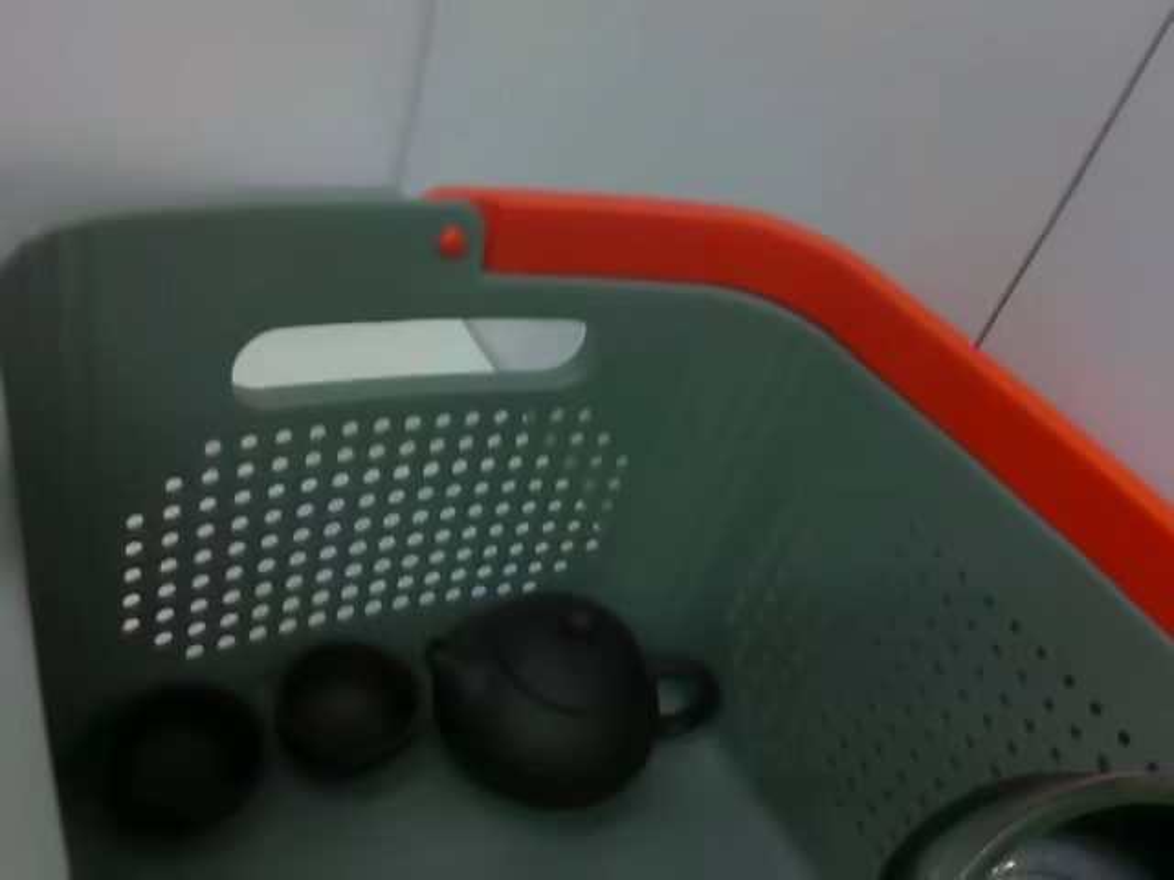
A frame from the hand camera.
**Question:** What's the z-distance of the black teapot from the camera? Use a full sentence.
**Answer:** In this image, the depth of the black teapot is roughly 36.2 centimeters.

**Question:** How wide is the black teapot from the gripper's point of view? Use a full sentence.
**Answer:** The black teapot measures 7.2 centimeters across.

